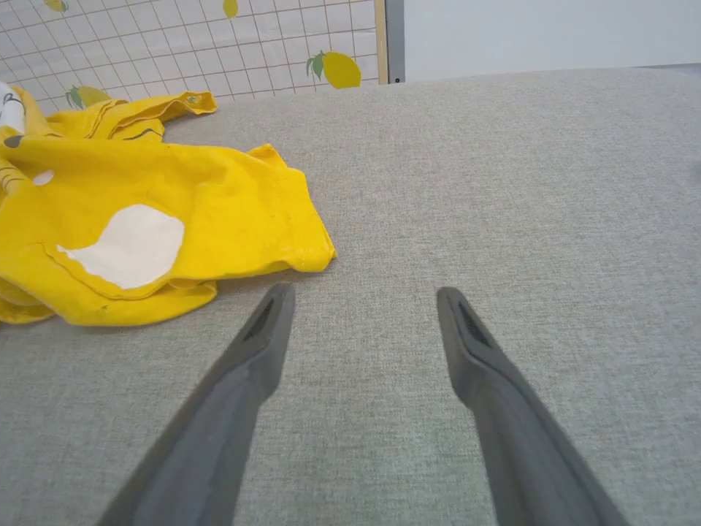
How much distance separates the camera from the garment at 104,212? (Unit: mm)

~213 millimetres

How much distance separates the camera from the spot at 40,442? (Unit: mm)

~140 millimetres

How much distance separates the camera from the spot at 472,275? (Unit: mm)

~167 millimetres

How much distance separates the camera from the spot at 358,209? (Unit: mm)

~207 millimetres

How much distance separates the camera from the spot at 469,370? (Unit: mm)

~80 millimetres

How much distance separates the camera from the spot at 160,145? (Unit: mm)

~229 millimetres

